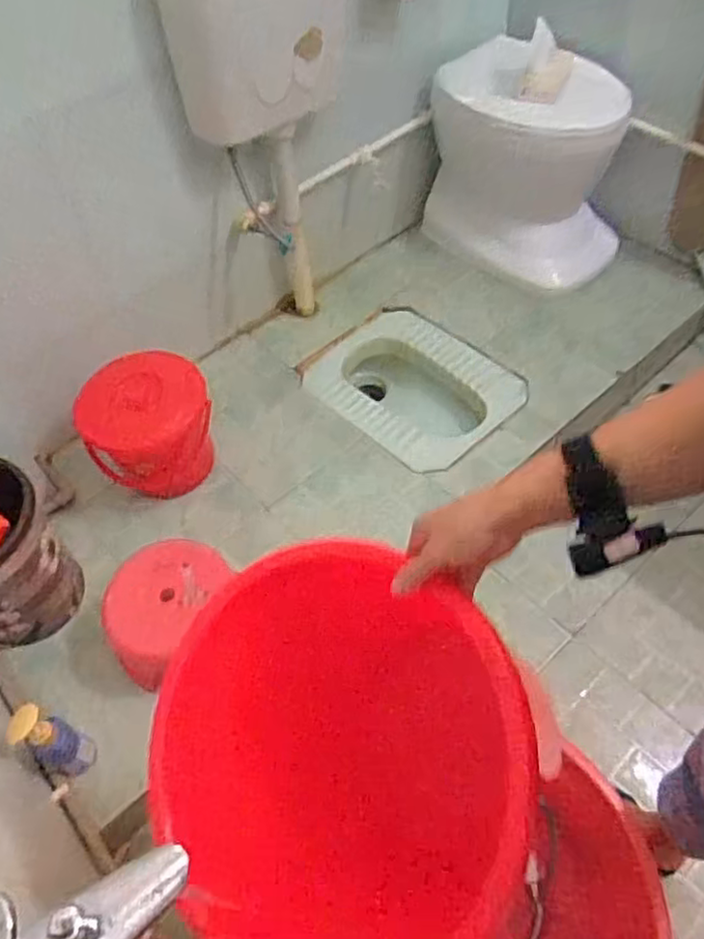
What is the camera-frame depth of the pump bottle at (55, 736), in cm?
108.4
